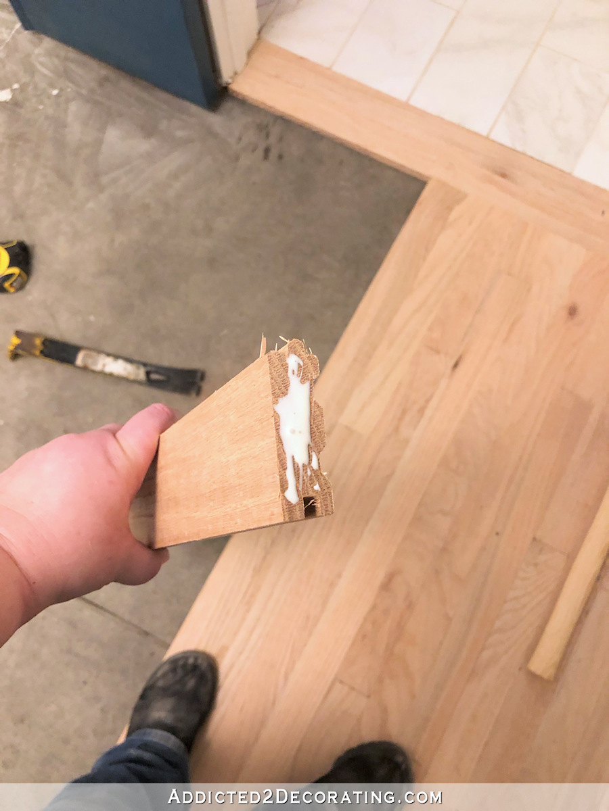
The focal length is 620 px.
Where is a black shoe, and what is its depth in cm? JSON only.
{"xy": [371, 765], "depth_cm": 68.8}
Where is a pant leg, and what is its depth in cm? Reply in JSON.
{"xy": [142, 759], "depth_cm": 64.8}
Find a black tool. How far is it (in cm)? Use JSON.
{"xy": [105, 363], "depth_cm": 80.6}
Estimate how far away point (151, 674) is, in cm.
75.1
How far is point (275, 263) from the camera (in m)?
0.847
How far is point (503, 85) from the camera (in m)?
0.902
